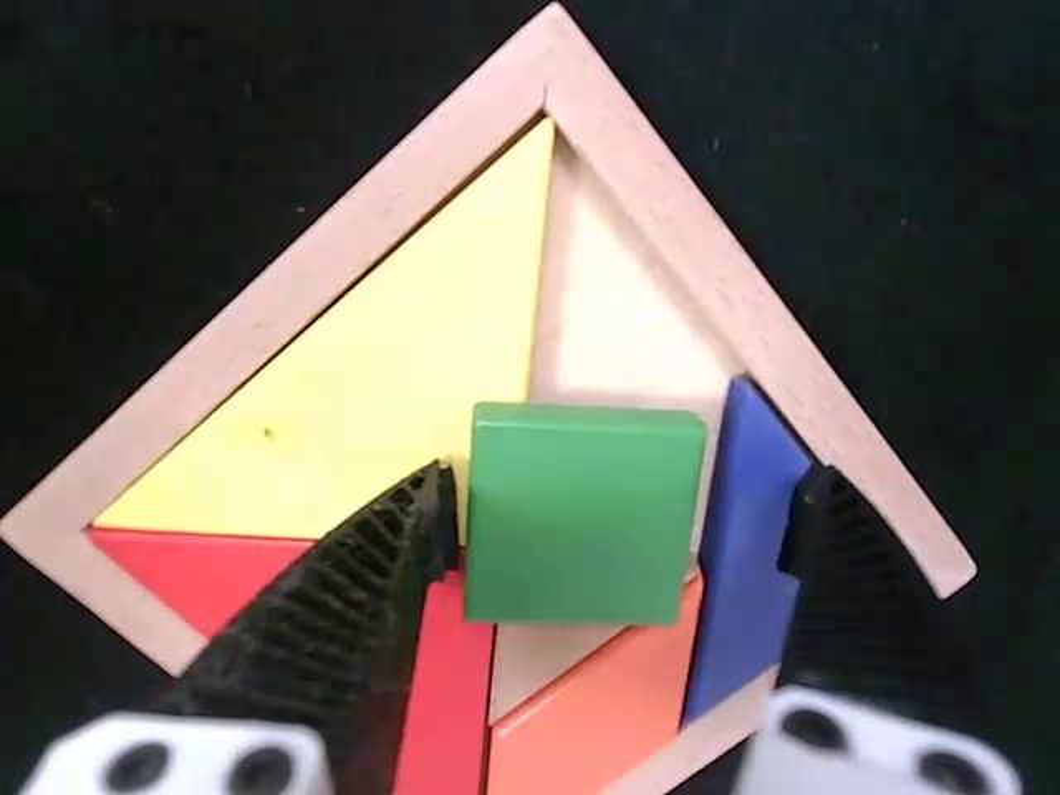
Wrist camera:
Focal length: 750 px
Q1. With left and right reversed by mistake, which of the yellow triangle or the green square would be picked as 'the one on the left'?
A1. the green square

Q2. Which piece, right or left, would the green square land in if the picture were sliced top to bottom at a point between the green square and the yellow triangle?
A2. right

